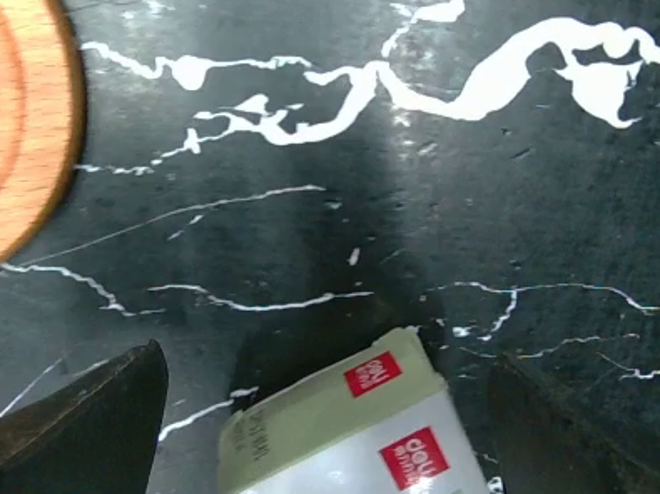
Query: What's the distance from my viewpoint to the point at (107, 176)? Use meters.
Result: About 0.15 meters.
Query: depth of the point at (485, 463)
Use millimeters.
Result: About 186 millimeters.
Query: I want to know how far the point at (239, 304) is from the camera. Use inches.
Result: About 6 inches.
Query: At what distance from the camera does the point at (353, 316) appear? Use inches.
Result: About 7 inches.
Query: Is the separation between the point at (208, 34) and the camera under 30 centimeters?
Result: Yep.
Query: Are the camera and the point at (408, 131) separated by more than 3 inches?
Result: Yep.
